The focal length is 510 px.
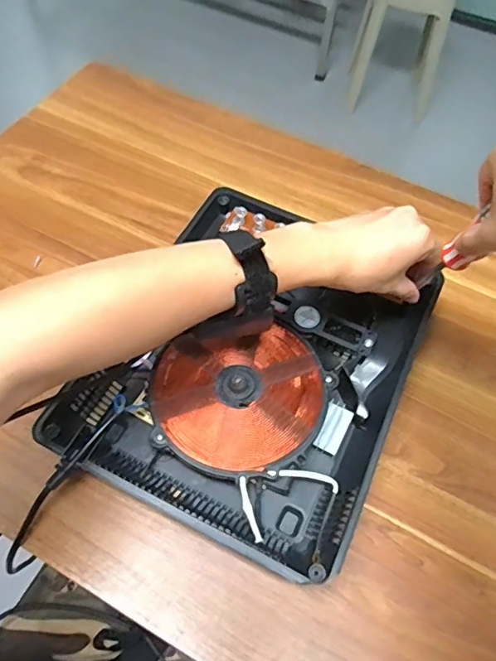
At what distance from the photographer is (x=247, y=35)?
7.027ft

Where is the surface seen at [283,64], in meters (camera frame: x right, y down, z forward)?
(0.147, -1.112, 2.124)

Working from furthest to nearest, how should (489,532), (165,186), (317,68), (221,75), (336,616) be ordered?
1. (221,75)
2. (317,68)
3. (165,186)
4. (489,532)
5. (336,616)

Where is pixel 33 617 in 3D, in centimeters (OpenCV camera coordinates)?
(-22.0, 29.5, 52.3)

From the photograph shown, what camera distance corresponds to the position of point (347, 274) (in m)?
0.407

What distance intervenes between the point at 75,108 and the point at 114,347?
539 millimetres

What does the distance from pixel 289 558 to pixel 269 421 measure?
112 mm

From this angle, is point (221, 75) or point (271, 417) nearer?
point (271, 417)

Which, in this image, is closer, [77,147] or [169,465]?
[169,465]

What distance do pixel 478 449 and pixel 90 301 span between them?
39.3 centimetres

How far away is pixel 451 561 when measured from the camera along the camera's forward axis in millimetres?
442

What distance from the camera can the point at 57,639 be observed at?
514mm

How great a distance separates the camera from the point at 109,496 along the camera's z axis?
458 mm

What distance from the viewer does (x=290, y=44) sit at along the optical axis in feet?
6.830

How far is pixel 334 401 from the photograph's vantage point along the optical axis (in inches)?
18.77

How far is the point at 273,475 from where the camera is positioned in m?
0.426

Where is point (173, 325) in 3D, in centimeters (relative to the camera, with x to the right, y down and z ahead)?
(-5.2, -0.3, 35.6)

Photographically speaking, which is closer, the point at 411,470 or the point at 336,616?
the point at 336,616

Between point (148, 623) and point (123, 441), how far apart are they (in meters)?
0.151

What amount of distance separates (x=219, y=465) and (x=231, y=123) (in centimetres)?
49.4

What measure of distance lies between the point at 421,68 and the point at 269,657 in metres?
1.938

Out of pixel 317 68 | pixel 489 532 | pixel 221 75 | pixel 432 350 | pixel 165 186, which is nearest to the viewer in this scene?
pixel 489 532

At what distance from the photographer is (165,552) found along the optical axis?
0.436 m
